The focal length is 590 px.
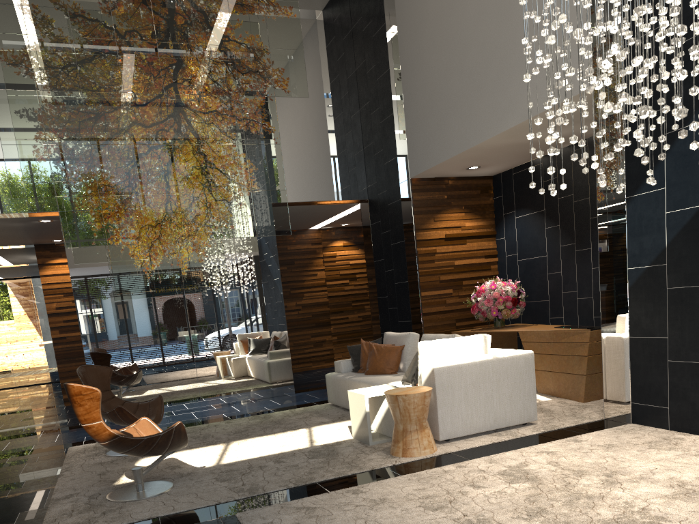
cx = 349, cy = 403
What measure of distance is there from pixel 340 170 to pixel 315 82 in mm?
1250

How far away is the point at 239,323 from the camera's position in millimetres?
8518

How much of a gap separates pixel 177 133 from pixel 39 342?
10724 millimetres

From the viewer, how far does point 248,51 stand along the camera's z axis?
23.8ft

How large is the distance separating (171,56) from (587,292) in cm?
564

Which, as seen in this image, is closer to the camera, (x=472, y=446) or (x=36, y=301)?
(x=472, y=446)

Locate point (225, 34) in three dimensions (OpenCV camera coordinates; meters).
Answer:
(-1.50, -4.47, 7.14)

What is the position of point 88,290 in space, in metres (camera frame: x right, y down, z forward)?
(-3.43, -1.49, 7.73)

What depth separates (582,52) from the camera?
2932 mm

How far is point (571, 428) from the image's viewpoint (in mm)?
5088

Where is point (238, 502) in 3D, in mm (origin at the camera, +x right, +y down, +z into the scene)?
(-764, 683, 4052)

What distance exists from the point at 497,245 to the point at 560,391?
286 centimetres

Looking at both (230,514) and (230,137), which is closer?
(230,514)

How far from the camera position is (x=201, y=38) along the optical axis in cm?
704

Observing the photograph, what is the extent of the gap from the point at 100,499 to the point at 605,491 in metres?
3.53

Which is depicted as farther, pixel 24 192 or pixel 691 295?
pixel 24 192

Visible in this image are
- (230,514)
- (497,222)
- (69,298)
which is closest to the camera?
(230,514)

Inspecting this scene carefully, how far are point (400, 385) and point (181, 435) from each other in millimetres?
2211

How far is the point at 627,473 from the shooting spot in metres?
3.78

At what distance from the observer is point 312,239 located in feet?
38.7

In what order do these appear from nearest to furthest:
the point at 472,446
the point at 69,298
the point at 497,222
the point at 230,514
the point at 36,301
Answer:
the point at 230,514 → the point at 472,446 → the point at 497,222 → the point at 69,298 → the point at 36,301

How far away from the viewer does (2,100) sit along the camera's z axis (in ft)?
20.9

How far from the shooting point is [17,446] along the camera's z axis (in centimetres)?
704
